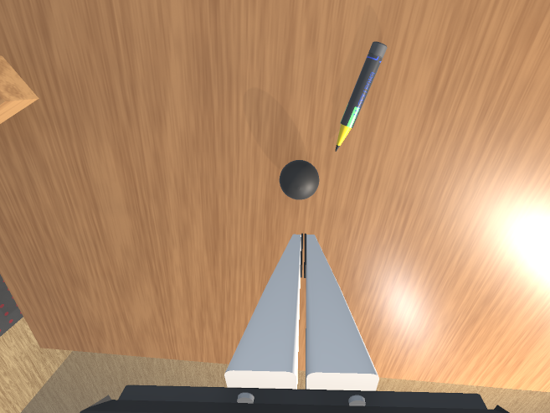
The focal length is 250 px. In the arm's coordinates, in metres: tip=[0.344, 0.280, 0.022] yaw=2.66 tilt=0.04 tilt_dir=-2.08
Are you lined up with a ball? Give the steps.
Ball: pixel (299, 179)
Spot straight below the gripper: (304, 182)
Offset right in the picture ≈ -0.005 m
Offset up in the picture ≈ 0.003 m
Picture right, in the arm's axes = (cos(yaw), sin(yaw)) = (cos(2.66), sin(2.66)) = (-0.886, 0.463)
Picture up, in the arm's axes = (-sin(yaw), cos(yaw)) = (-0.463, -0.886)
Move = offset right × picture right + offset up × picture up = -0.005 × (-0.886, 0.463) + 0.003 × (-0.463, -0.886) = (0.003, -0.005) m
Goal = tip + move = (0.344, 0.280) + (0.003, -0.005) = (0.347, 0.275) m
Length of the move = √(0.003² + (-0.005)²) = 0.006 m
Lined up (within 0.02 m)? 0.006 < 0.02, so yes
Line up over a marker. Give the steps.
Marker: pixel (361, 90)
Spot straight below the gripper: (304, 182)
Offset right in the picture ≈ 0.052 m
Offset up in the picture ≈ 0.084 m
Picture right, in the arm's axes = (cos(yaw), sin(yaw)) = (cos(2.66), sin(2.66)) = (-0.886, 0.463)
Picture up, in the arm's axes = (-sin(yaw), cos(yaw)) = (-0.463, -0.886)
Move = offset right × picture right + offset up × picture up = 0.052 × (-0.886, 0.463) + 0.084 × (-0.463, -0.886) = (-0.085, -0.050) m
Goal = tip + move = (0.344, 0.280) + (-0.085, -0.050) = (0.259, 0.230) m
Length of the move = √((-0.085)² + (-0.050)²) = 0.099 m
Lined up before moving (within 0.02 m)? 0.099 ≥ 0.02, so no
